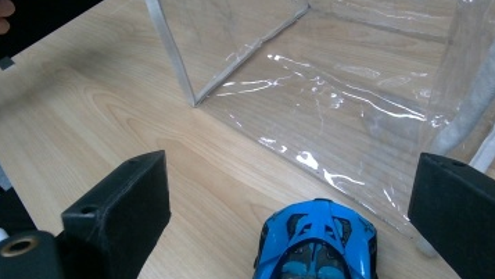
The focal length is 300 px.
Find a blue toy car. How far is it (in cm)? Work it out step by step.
Pixel: (315, 278)
Edge pixels: (255, 259), (375, 259)
Size in the image = 375 - 255 = 120 px
Physical size: about 6.5 cm
Distance from the camera = focal length * physical size / size in the image = 300 * 6.5 / 120 = 16.2 cm
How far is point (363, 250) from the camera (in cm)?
16.4
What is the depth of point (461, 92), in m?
0.243
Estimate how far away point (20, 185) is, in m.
0.303
